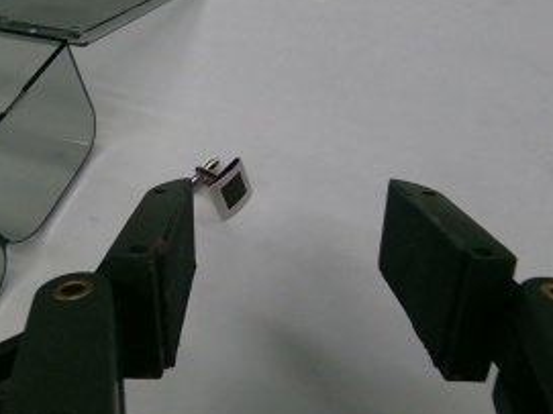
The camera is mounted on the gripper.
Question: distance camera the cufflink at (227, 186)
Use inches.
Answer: Maybe 5.9 in.

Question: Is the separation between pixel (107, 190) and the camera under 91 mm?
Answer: no

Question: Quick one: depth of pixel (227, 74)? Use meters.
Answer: Somewhere near 0.198 m.

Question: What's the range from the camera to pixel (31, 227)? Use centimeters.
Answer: The camera is 14.7 cm from pixel (31, 227).

